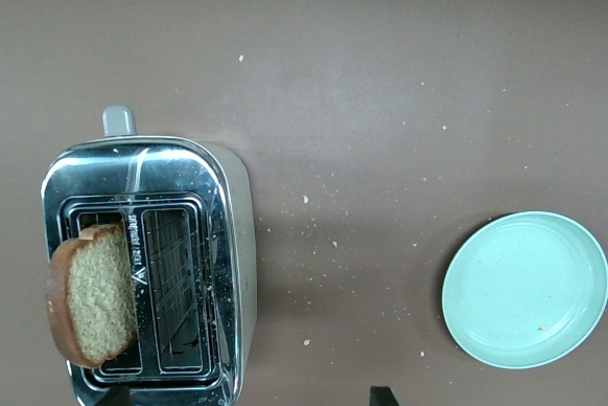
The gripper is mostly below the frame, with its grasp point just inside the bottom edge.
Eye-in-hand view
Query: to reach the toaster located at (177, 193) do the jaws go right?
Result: No
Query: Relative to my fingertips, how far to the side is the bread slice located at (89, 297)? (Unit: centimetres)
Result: 13 centimetres left
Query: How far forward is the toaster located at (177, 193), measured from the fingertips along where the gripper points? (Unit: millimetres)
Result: 152 millimetres
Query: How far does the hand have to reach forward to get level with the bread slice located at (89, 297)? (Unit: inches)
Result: 5 inches
